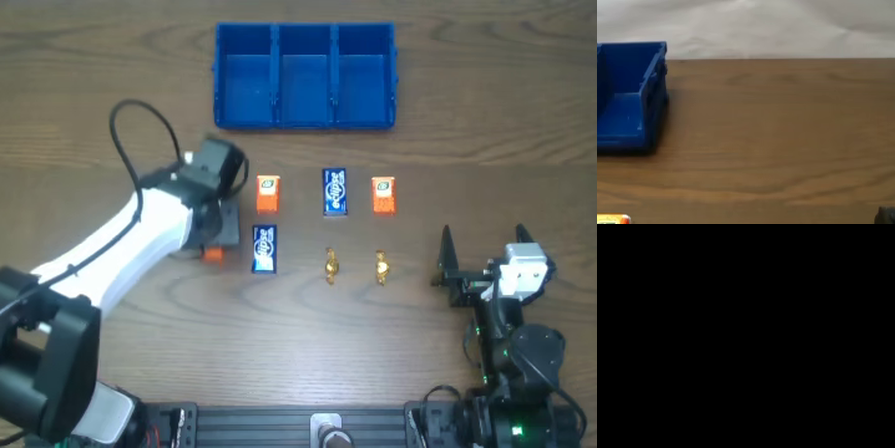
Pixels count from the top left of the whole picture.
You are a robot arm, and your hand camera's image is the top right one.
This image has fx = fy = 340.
<question>Can you tell how far the point at x=729, y=167 is from the camera? Round it. Write numbers in words.</question>
<answer>thirty-seven centimetres</answer>
<question>Please report the distance between the lens and the point at x=744, y=73. Round it. Write numbers in words.</question>
<answer>fifty-seven centimetres</answer>
<question>Would you say the point at x=737, y=98 or the point at x=646, y=145 is farther from the camera?</question>
<answer>the point at x=737, y=98</answer>
<question>Depth comparison between the point at x=627, y=204 and the point at x=732, y=16: which is farther?</question>
<answer>the point at x=732, y=16</answer>
<question>What's the depth of the point at x=732, y=157 in this frame? Round it. Write numbers in words.</question>
<answer>thirty-nine centimetres</answer>
